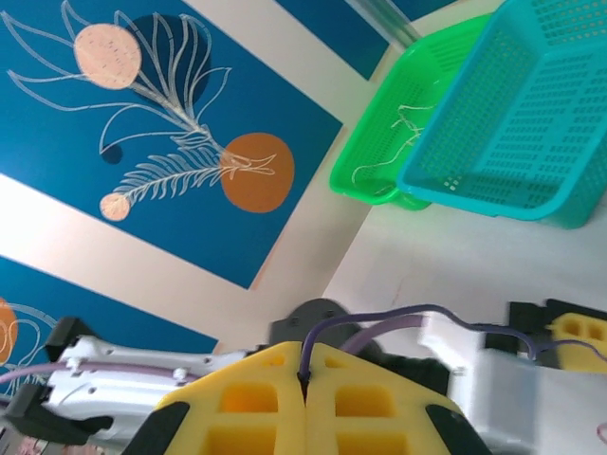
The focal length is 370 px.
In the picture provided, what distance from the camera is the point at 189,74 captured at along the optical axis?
2.212 feet

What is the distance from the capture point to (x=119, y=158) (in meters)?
0.658

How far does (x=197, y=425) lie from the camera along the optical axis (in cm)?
5.7

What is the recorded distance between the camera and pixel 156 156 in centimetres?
67.9

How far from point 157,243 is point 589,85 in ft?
2.394

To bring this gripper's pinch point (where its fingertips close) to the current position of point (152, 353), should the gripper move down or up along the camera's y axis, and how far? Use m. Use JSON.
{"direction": "down", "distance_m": 0.080}

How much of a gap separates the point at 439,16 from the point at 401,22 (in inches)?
3.48

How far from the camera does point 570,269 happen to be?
16.36 inches

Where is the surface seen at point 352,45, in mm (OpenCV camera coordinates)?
(107, -385, 781)

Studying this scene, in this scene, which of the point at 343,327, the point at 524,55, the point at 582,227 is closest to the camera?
the point at 343,327

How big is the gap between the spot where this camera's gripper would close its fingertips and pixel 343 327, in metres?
0.136

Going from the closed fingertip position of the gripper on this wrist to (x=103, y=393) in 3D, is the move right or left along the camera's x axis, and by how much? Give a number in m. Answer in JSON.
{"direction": "left", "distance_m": 0.166}

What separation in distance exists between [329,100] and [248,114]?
0.180 metres

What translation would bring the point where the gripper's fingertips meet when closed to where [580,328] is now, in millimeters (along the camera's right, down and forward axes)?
(172, 29, 135)

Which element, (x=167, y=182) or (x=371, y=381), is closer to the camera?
(x=371, y=381)

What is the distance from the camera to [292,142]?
769 millimetres

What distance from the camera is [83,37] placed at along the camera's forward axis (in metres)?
0.606

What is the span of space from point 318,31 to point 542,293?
0.620 metres

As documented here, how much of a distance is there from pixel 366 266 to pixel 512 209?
35.4 centimetres

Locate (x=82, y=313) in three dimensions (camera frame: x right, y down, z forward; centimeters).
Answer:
(-40.2, 15.8, 68.0)

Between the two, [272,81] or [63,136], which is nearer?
[63,136]

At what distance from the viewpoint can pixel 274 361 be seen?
3.15 inches

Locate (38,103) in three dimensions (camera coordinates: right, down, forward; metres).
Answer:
(-0.428, -0.202, 0.600)

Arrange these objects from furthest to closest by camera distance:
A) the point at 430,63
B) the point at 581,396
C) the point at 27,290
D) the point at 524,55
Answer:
the point at 430,63 > the point at 27,290 > the point at 524,55 > the point at 581,396

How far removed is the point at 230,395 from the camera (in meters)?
0.070

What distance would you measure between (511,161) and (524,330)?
0.392 metres
